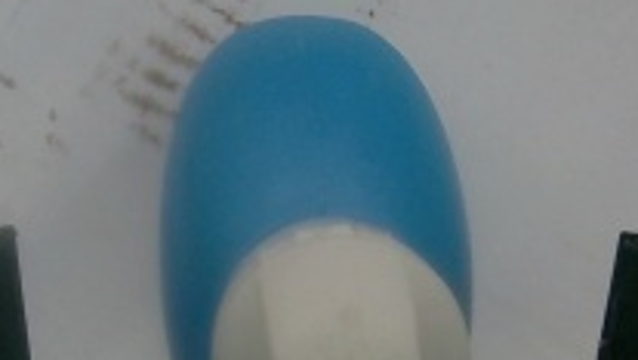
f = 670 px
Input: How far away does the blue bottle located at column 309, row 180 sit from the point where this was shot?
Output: Around 0.095 metres.
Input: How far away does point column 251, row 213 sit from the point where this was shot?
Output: Around 0.093 metres.
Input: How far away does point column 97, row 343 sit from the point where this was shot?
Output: Around 0.267 metres.
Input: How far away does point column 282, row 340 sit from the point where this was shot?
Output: Around 0.077 metres.
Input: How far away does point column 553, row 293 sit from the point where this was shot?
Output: Around 0.287 metres.
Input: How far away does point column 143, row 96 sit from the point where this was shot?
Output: Around 0.261 metres.
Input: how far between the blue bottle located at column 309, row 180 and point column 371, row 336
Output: Around 0.026 metres.
